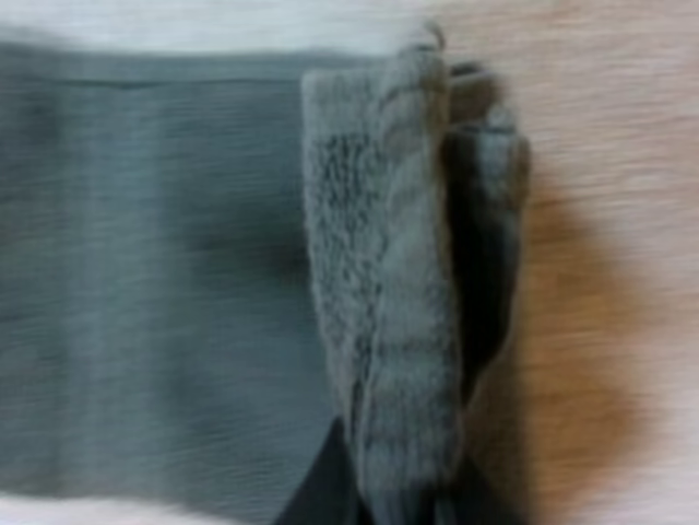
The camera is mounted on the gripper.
### What's the z-distance of the surface at 116,60 from the camera?
I'd say 0.165 m.

### How far does the camera sit from the surface at 198,306?
The surface at 198,306 sits about 0.172 m away.

### Report the depth value at the surface at 268,18.
Close to 0.187 m.

### What's the range from the camera to the surface at 97,147?
The camera is 0.169 m from the surface at 97,147.

### So how far away from us is the surface at 455,59 in this picture?
Its depth is about 0.183 m.

